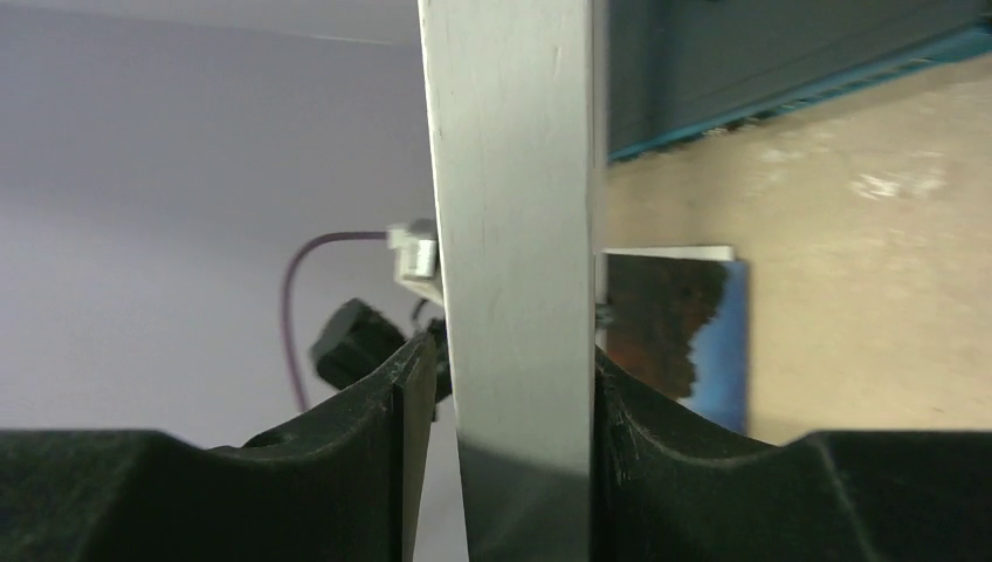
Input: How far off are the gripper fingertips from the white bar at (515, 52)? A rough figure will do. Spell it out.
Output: Ninety-one millimetres
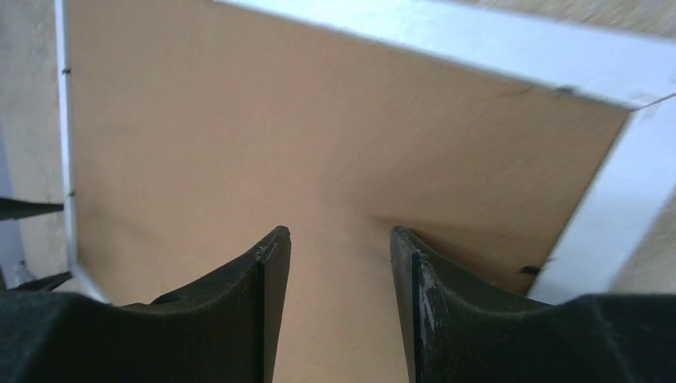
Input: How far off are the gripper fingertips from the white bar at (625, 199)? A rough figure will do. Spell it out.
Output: One hundred two millimetres
